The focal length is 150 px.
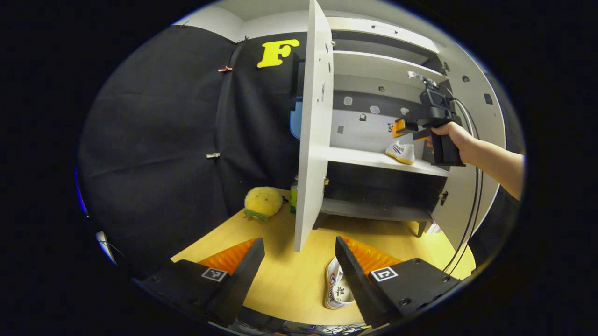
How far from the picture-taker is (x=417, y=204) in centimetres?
46.8

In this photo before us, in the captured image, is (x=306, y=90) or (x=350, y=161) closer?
(x=306, y=90)

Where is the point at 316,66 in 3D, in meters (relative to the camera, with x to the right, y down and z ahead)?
(0.032, -0.198, 0.195)

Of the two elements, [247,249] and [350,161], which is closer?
[247,249]

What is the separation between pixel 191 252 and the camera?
30.8 centimetres

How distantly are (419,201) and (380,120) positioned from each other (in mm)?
472

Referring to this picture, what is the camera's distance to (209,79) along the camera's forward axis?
65.9 cm

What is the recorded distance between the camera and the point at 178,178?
62.0 centimetres

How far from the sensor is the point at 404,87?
506 millimetres

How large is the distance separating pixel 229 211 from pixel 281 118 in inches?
32.95

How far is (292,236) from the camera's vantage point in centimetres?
47.6

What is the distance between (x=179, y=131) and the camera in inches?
23.07

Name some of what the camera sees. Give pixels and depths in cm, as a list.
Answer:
- yellow plush toy [264, 203]: 55.0 cm
- yellow desk [281, 280]: 28.5 cm

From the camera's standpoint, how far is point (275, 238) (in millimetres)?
458

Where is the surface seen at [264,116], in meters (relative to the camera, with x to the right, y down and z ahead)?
(-0.202, -0.357, 0.836)

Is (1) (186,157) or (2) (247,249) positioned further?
(1) (186,157)

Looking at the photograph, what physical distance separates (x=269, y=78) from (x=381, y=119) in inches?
28.24

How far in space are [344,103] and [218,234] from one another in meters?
0.85
